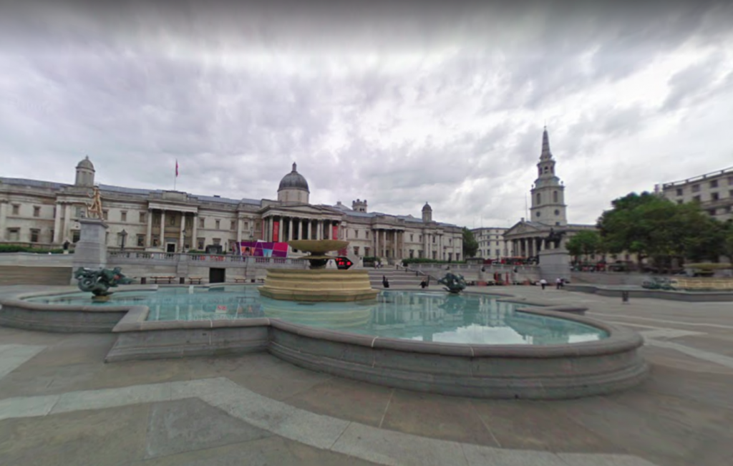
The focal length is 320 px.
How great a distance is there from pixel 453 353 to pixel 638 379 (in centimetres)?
326

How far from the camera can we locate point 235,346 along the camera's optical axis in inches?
249

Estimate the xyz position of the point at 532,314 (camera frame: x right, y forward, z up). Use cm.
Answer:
(480, 918, -237)

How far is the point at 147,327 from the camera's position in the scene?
599 centimetres

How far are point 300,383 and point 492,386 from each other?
2827 millimetres

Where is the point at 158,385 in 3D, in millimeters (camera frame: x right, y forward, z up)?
(-3068, 4672, -2250)

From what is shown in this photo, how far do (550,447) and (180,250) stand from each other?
64.1 m

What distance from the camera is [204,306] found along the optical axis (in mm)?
10508

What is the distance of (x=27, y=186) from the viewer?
51.3 meters

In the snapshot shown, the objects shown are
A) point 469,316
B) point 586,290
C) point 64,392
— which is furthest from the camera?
point 586,290

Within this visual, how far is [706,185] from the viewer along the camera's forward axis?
2419 inches

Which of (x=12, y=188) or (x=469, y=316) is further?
(x=12, y=188)

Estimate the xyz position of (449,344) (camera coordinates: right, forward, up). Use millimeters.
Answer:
(1229, 4668, -1646)

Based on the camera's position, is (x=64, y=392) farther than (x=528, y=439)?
Yes

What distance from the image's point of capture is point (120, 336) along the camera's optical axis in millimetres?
5867

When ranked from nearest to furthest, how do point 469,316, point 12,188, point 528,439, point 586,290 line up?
point 528,439, point 469,316, point 586,290, point 12,188

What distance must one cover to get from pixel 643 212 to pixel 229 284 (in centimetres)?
5496

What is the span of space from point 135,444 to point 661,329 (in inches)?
534

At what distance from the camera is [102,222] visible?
21391 millimetres

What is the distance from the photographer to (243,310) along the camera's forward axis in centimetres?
968

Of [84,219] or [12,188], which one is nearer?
[84,219]

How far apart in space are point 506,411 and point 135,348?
6.34m

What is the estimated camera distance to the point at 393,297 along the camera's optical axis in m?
15.2
